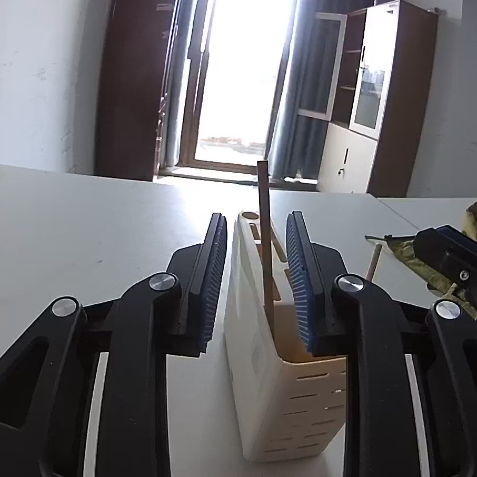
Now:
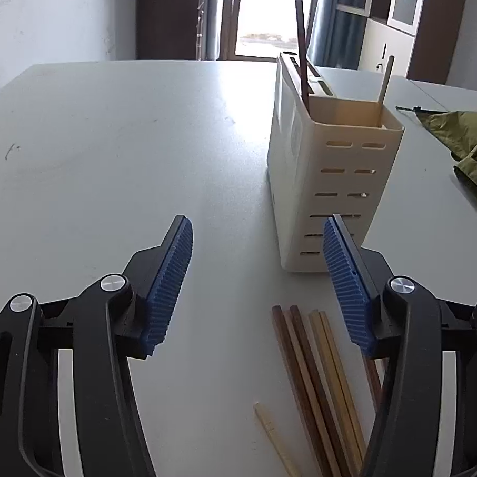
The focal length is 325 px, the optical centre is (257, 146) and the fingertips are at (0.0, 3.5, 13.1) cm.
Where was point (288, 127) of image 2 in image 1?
[244, 327]
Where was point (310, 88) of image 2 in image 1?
[275, 286]
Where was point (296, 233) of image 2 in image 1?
[260, 437]
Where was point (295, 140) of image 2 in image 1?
[257, 359]
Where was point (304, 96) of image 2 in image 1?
[268, 305]
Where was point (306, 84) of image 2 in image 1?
[269, 278]
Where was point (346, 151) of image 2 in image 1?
[313, 380]
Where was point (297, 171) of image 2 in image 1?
[256, 391]
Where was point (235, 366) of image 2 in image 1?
out of view
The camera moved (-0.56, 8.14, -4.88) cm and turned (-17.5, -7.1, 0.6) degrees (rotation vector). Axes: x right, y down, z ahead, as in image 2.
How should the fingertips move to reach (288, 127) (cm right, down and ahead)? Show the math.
Same point in image 1: (244, 327)
Lens distortion: too large to triangulate
Depth ≈ 29.5 cm
Right of the camera = (x - centre x) * depth / focal length = (288 - 257) * 29.5 / 325 = 2.8 cm
Down from the camera = (y - centre y) * depth / focal length = (127 - 146) * 29.5 / 325 = -1.7 cm
From the fingertips = (right, down, depth) - fingertips = (2.8, -1.7, 29.5) - (0.0, 3.5, 13.1) = (2.8, -5.2, 16.4) cm
Would the fingertips close on that exact spot? no
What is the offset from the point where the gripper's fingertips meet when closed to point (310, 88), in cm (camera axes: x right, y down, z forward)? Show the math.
Same point in image 1: (275, 286)
Lens distortion: too large to triangulate
Depth ≈ 27.9 cm
Right of the camera ≈ 4.7 cm
Down from the camera ≈ -5.1 cm
From the fingertips = (right, down, depth) - fingertips = (4.7, -5.1, 27.9) - (0.0, 3.5, 13.1) = (4.7, -8.6, 14.8) cm
Would the fingertips close on that exact spot? no
